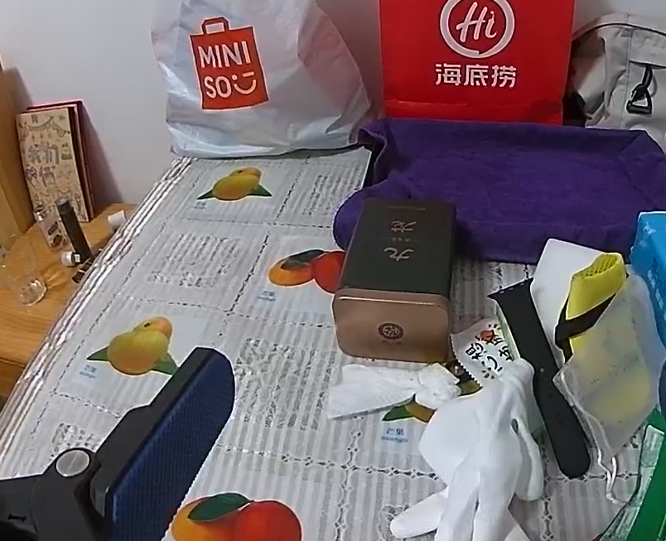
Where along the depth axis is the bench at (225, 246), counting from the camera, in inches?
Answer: 19.5in.
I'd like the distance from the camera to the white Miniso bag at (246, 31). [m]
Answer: 0.483m.
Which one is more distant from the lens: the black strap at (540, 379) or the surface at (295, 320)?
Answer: The surface at (295, 320).
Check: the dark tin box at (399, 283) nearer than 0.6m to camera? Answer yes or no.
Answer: Yes.
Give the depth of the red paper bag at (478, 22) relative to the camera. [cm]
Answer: 50.8cm.
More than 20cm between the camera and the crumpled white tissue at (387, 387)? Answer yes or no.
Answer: Yes.
